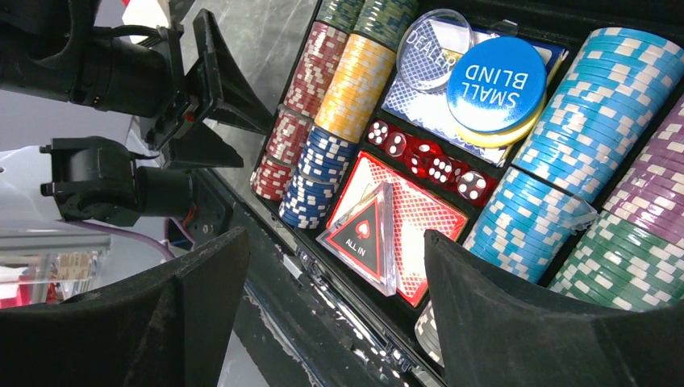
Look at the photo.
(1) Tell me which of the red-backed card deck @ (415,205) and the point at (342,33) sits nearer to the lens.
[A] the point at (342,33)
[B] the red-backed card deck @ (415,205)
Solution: B
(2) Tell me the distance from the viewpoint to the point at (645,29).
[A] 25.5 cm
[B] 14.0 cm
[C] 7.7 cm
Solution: B
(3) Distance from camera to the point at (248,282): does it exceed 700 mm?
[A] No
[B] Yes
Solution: A
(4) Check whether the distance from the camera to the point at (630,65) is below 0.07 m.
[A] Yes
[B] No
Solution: B
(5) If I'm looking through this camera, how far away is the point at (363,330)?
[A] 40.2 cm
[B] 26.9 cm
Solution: B
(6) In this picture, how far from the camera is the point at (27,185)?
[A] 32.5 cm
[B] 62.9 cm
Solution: A
